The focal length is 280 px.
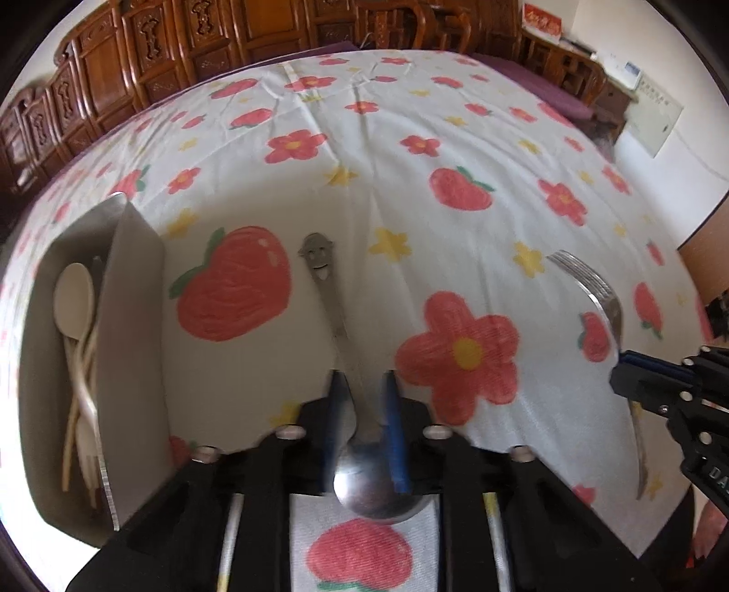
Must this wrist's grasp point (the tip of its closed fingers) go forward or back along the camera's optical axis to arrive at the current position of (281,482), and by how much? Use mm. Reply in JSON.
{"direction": "back", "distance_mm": 72}

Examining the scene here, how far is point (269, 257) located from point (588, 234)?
0.249 metres

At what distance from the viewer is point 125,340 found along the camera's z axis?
10.1 cm

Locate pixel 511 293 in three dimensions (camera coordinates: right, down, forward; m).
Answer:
(0.087, -0.010, 0.150)

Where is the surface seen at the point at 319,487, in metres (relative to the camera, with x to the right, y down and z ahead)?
(-0.012, 0.049, 0.066)

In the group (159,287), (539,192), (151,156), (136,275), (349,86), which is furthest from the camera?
(349,86)

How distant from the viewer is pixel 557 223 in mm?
177

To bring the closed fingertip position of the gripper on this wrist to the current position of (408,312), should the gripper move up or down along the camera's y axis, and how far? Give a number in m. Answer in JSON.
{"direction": "up", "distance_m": 0.033}

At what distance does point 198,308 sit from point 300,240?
75 millimetres

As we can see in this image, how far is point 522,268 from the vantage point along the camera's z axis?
0.517ft

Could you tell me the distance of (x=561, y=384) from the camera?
12.7 cm

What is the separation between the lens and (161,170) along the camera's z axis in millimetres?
211

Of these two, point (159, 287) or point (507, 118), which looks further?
point (507, 118)

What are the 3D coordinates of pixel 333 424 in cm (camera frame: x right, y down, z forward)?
(-1.0, 3.7, 8.6)

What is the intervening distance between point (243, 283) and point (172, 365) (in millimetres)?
65

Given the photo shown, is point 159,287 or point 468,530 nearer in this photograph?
point 468,530

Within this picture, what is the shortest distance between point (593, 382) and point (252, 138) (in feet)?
1.119

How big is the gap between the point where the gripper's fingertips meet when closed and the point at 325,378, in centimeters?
1.8

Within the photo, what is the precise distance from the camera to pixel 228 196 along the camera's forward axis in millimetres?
184

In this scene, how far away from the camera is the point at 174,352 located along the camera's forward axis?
0.134 meters

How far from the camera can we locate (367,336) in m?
0.139

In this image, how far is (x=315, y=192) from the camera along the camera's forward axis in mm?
182

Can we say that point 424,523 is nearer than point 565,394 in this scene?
Yes

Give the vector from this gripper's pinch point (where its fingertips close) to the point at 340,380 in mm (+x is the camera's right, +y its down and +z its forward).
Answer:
(-10, -6, -17)

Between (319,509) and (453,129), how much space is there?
317 mm

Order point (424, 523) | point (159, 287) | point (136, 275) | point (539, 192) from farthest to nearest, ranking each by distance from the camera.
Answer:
point (539, 192) > point (159, 287) > point (136, 275) > point (424, 523)

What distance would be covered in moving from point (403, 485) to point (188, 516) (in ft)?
0.190
